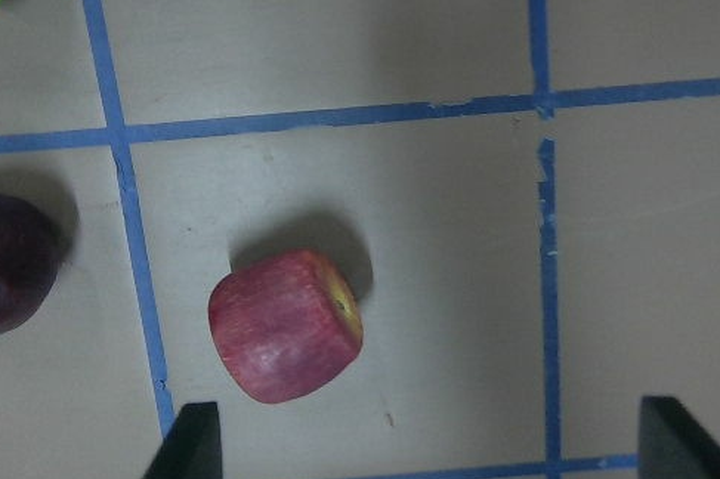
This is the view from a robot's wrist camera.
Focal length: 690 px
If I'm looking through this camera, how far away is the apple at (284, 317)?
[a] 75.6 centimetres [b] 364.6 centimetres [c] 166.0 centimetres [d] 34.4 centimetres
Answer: d
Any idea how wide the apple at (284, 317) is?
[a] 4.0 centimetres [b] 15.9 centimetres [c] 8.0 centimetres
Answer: c
